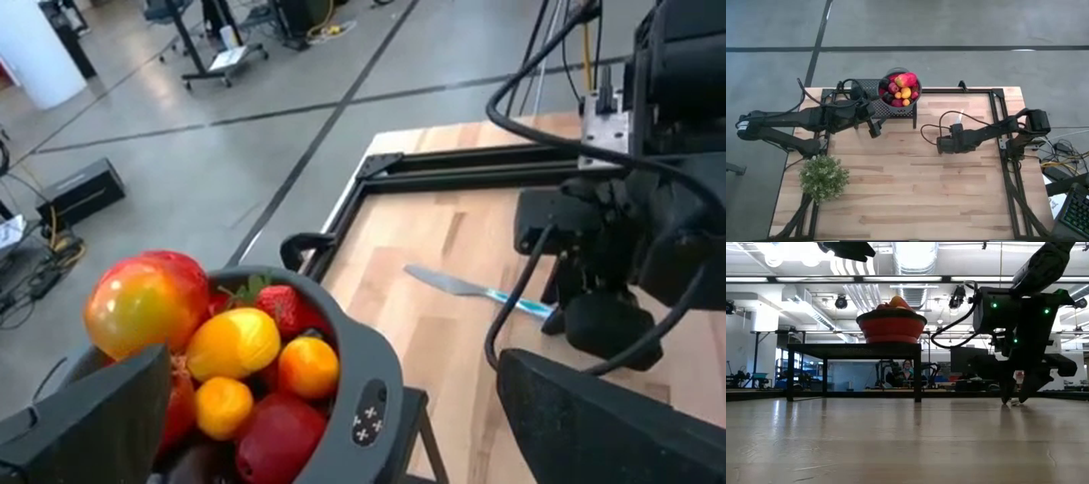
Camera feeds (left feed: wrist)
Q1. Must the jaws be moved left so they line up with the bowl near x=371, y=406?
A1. No

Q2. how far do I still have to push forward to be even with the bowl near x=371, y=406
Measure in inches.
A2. 3.7

